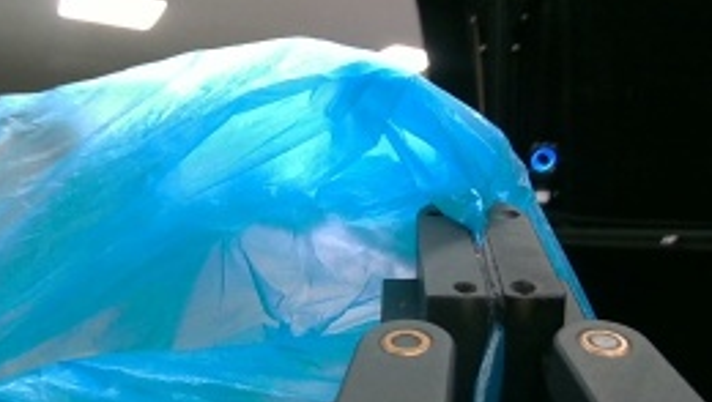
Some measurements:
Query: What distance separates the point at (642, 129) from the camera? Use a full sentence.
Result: The point at (642, 129) lies at roughly 1.25 meters from the camera.
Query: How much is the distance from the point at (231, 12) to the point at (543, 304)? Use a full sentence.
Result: The point at (231, 12) and the point at (543, 304) are 4.14 meters apart.
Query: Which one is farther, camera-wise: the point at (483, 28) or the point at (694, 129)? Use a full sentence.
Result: As for the point at (483, 28) and the point at (694, 129), the farther away is the point at (483, 28).
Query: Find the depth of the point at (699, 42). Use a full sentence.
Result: Along the camera's viewing axis, the point at (699, 42) is 1.13 meters out.
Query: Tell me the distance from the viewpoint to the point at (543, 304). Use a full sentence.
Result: The distance from the camera to the point at (543, 304) is 0.08 meters.
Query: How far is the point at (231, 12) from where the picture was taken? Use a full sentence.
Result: The z-distance from the camera to the point at (231, 12) is 3.95 meters.
